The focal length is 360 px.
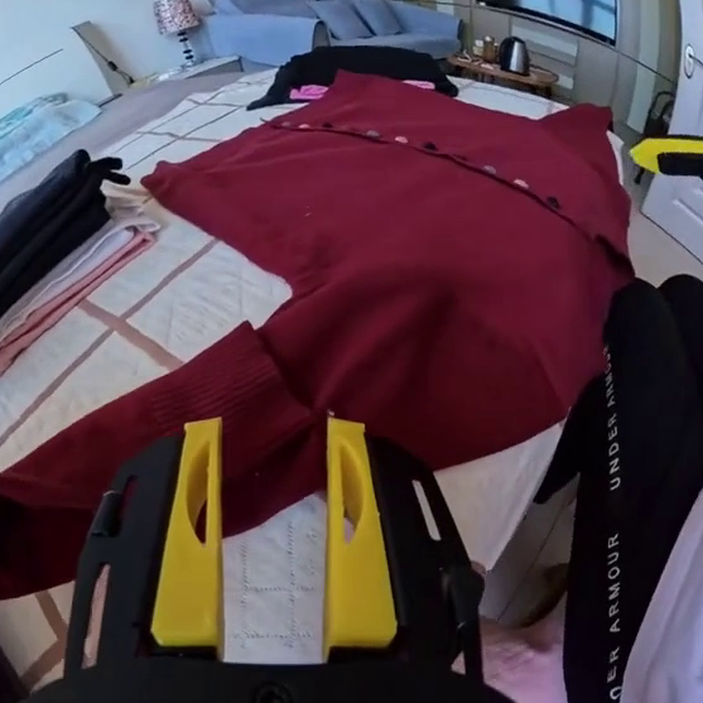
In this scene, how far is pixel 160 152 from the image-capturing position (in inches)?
20.72

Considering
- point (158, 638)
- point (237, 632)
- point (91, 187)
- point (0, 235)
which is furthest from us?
point (91, 187)

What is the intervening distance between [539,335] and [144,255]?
0.36 m

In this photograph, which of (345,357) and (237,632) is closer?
(237,632)

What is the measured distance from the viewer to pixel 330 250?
277 millimetres

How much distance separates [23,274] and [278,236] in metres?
0.23

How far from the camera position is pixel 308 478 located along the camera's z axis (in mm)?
172

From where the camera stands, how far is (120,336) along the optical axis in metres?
0.24

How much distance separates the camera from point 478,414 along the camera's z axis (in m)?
0.21

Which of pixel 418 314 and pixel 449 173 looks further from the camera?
pixel 449 173

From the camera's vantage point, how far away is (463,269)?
0.881 feet

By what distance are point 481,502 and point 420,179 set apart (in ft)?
1.00

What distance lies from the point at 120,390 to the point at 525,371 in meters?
0.28

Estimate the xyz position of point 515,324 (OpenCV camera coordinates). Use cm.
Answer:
(11.6, -2.2, 24.6)

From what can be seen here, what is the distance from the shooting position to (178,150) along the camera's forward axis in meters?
0.51

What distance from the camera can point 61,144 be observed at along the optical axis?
2.834 ft

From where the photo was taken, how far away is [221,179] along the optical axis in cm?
36.6

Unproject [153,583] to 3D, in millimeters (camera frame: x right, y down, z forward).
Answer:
(-39, 47, 53)

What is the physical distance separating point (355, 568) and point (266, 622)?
11.4cm

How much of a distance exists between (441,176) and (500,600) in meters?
0.72

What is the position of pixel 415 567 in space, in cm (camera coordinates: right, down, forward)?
(1.7, 4.7, 7.0)

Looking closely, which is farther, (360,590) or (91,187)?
(91,187)

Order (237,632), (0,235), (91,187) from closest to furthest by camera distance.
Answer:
(237,632) → (0,235) → (91,187)
